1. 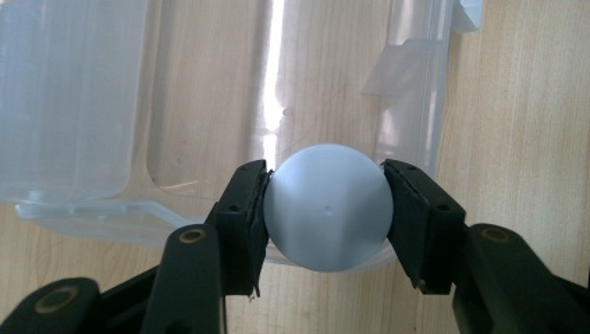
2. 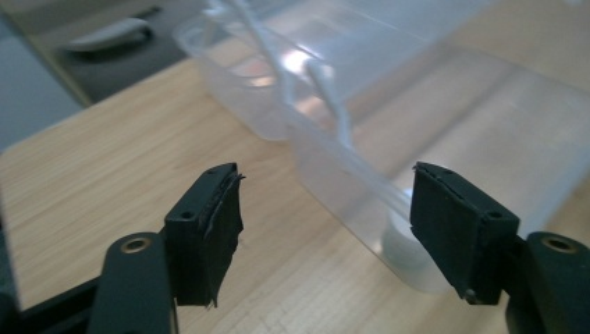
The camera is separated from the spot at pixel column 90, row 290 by 2.4 inches.
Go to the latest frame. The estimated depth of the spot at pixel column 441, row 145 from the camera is 12.1 inches.
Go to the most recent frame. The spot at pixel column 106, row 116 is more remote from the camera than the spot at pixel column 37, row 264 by 4.8 inches.
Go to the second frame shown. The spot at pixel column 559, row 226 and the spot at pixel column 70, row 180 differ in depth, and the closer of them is the spot at pixel column 559, row 226.
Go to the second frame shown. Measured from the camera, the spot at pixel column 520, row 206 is 10.1 inches away.
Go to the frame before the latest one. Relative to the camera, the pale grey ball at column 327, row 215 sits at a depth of 3.4 inches.
